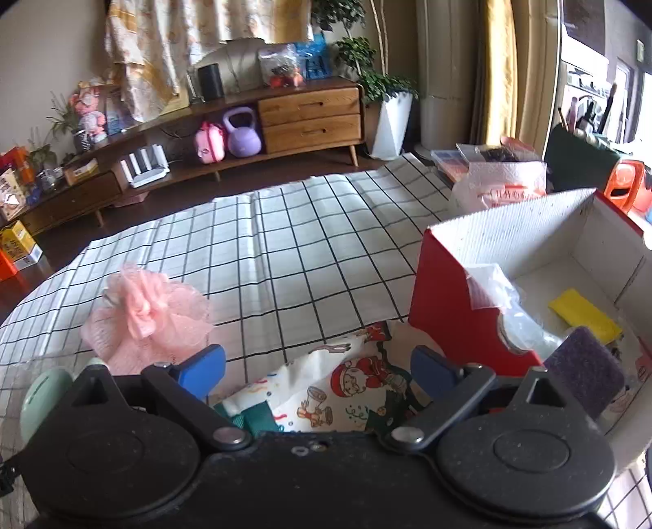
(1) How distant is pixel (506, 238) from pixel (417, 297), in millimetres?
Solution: 108 millimeters
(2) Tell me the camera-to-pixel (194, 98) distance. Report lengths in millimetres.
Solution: 1409 millimeters
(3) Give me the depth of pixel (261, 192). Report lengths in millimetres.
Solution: 492 millimeters
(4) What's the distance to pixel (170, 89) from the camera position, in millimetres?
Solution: 1269 millimeters
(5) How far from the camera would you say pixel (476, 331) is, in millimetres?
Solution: 174 millimeters
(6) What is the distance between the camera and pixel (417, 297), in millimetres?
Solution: 248 millimeters
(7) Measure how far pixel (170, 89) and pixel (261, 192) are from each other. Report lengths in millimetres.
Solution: 1374 millimeters
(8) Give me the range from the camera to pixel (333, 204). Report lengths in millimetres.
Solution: 438 millimeters
